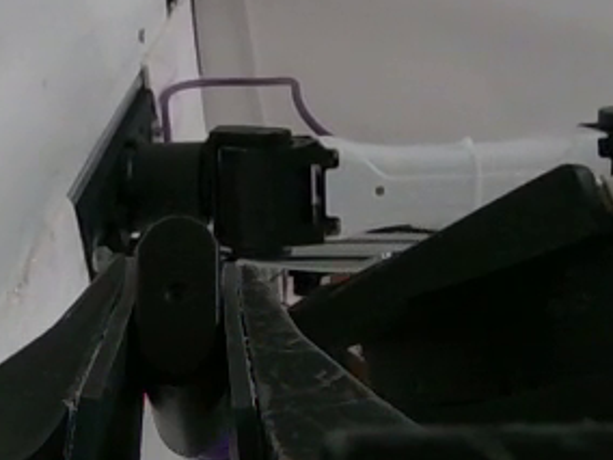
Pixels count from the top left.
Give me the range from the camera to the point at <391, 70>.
~92.7 centimetres
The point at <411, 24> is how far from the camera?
~90.0 centimetres
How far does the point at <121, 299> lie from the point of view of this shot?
~11.9 centimetres
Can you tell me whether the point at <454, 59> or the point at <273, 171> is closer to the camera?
the point at <273, 171>
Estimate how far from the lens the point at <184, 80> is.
~81.2 centimetres
